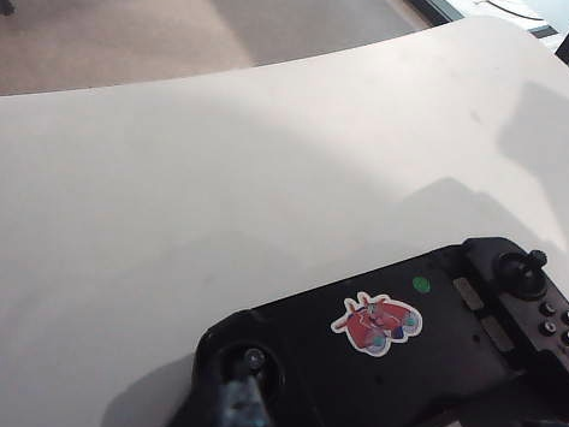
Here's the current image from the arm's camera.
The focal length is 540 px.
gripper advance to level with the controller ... 5.0 in.
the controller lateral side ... Right.
